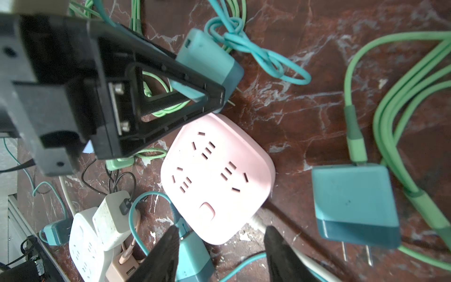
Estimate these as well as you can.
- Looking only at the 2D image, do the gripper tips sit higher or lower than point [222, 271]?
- higher
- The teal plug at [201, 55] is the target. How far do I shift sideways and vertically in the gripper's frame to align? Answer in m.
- left 0.012 meters and up 0.088 meters
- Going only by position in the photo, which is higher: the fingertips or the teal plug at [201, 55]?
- the teal plug at [201, 55]
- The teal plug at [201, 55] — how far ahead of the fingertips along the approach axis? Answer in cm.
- around 7.3 centimeters
